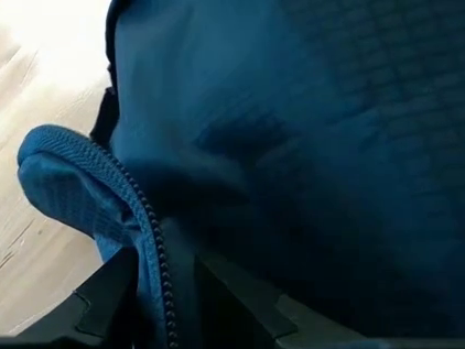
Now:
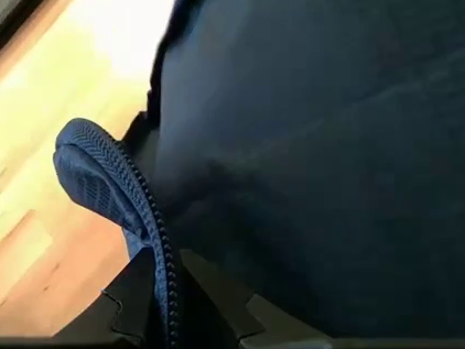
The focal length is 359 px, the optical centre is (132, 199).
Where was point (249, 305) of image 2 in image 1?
on the gripper
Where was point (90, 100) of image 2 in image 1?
out of view
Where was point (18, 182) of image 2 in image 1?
out of view
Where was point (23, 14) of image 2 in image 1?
out of view
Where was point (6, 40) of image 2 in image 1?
out of view
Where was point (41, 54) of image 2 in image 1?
out of view
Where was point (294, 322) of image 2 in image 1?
on the gripper
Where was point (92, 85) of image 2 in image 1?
out of view
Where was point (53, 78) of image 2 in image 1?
out of view
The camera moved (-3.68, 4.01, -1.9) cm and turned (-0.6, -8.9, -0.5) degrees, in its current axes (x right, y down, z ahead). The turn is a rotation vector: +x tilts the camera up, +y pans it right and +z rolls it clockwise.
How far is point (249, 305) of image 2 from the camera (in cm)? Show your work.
Match in image 1: it moves with the camera, so can't triangulate
Depth ≈ 6.8 cm
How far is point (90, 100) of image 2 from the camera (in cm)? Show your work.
Match in image 1: out of view, so can't triangulate
Depth ≈ 31.8 cm
